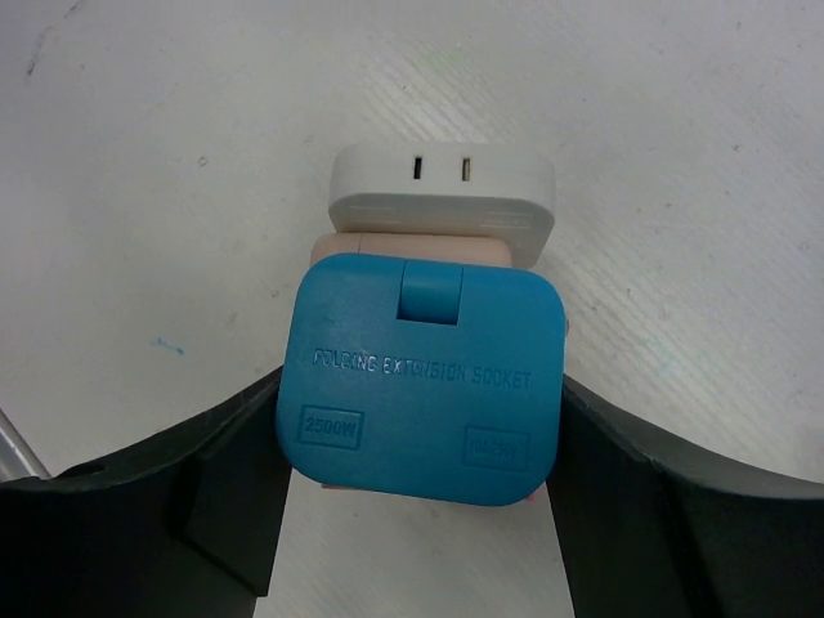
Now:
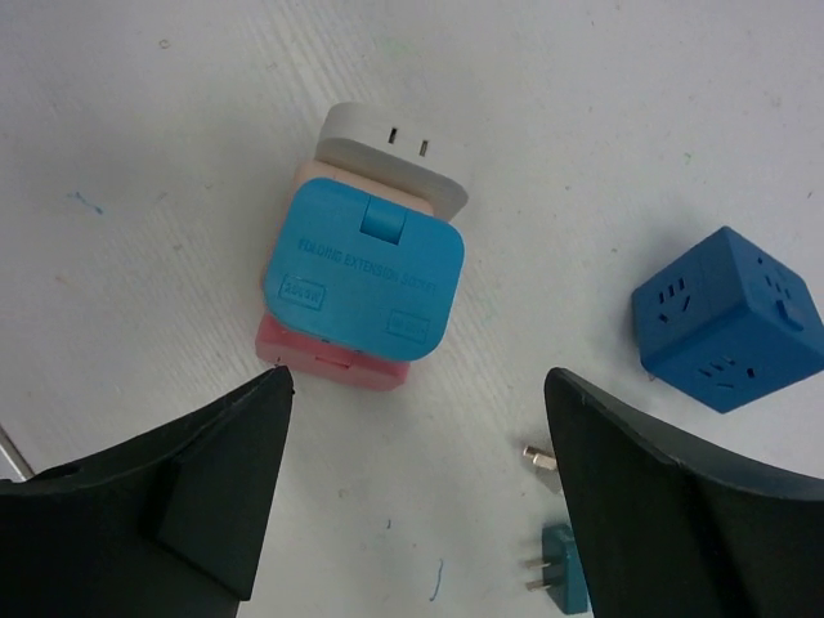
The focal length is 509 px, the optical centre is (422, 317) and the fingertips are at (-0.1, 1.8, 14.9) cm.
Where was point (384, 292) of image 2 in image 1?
[449, 402]
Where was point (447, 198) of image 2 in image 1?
[524, 226]
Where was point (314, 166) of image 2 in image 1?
[333, 241]
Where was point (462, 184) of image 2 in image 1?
[537, 201]
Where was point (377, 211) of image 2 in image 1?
[419, 281]
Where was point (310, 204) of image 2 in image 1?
[322, 296]
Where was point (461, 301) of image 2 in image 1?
[615, 352]
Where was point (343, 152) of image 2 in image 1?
[361, 212]
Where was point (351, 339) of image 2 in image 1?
[414, 484]
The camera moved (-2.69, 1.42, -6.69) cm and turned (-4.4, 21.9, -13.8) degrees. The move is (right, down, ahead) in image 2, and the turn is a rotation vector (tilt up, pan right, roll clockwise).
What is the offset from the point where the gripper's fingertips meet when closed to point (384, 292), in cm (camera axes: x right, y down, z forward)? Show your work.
Match in image 1: (449, 402)
Lens distortion: small
With the camera's turn undone = (449, 402) rotated by (4.4, -21.9, 13.8) degrees = (233, 346)
Disparity in x = 233 - 384 = -151 px
Pixels from centre = 233 - 422 = -189 px
Depth = (focal length * move right - pixels from centre * move ahead) / disparity = (509 * (-2.69) - (-189) * (-6.69)) / (-151) = (-1369.21 - 1264.41) / (-151) = -2633.62 / (-151) = 17.4 cm
Right of the camera = (x - centre x) * depth / focal length = (384 - 422) * 17.4 / 509 = -1.3 cm
Down from the camera = (y - centre y) * depth / focal length = (292 - 317) * 17.4 / 509 = -0.9 cm
Offset = (right, down, depth) - fingertips = (-1.3, -0.9, 17.4) - (-0.1, 1.8, 14.9) = (-1.2, -2.7, 2.5) cm
Between the fingers? no
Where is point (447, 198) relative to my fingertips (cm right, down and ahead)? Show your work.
Match in image 1: (524, 226)
Lens distortion: small
With the camera's turn undone = (524, 226) rotated by (4.4, -21.9, 13.8) degrees = (353, 190)
Disparity in x = 353 - 447 = -94 px
Pixels from centre = 353 - 422 = -69 px
Depth = (focal length * move right - pixels from centre * move ahead) / disparity = (509 * (-2.69) - (-69) * (-6.69)) / (-94) = (-1369.21 - 461.61) / (-94) = -1830.82 / (-94) = 19.5 cm
Right of the camera = (x - centre x) * depth / focal length = (447 - 422) * 19.5 / 509 = 1.0 cm
Down from the camera = (y - centre y) * depth / focal length = (198 - 317) * 19.5 / 509 = -4.6 cm
Offset = (right, down, depth) - fingertips = (1.0, -4.6, 19.5) - (-0.1, 1.8, 14.9) = (1.1, -6.4, 4.6) cm
Between the fingers? no
